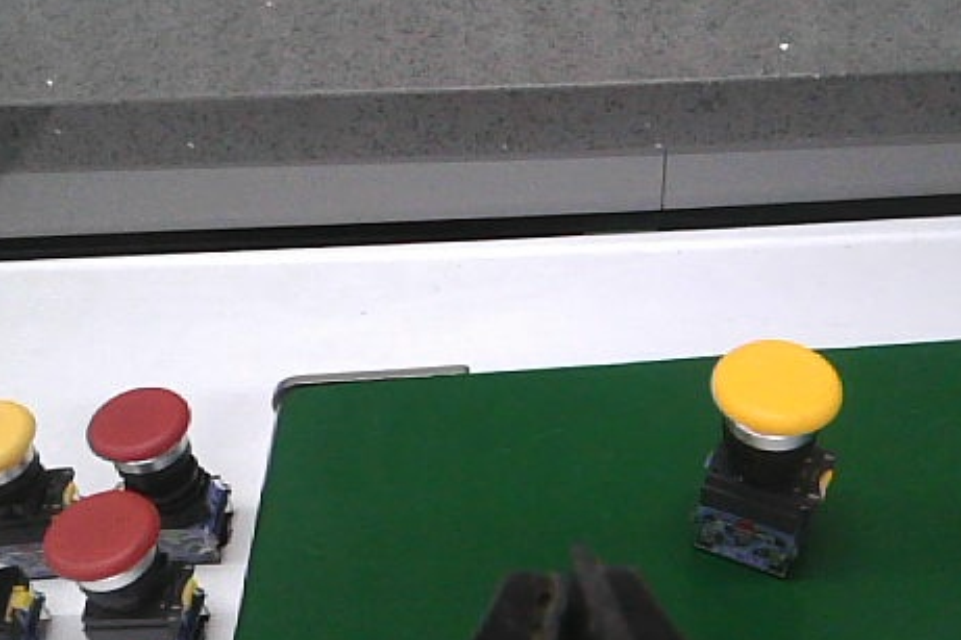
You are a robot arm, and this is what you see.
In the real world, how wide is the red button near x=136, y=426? Roughly 3.7 centimetres.
